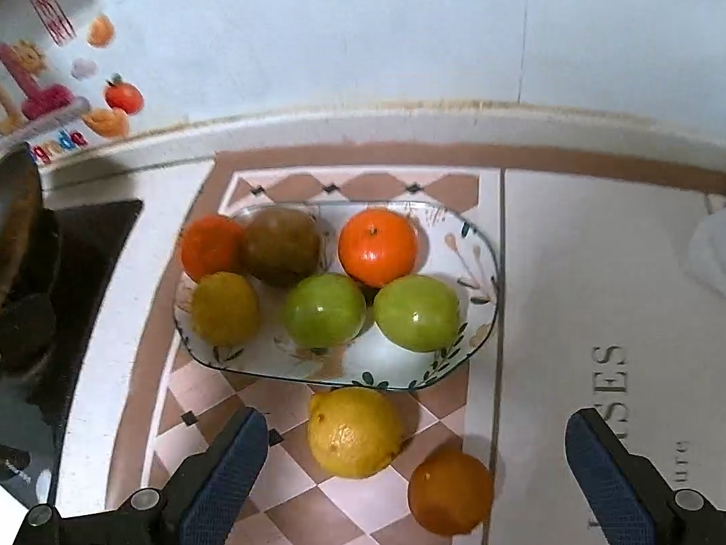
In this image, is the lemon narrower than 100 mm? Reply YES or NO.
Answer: YES.
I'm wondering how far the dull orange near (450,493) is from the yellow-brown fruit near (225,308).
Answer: Around 204 mm.
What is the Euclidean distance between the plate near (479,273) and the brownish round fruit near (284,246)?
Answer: Around 150 mm.
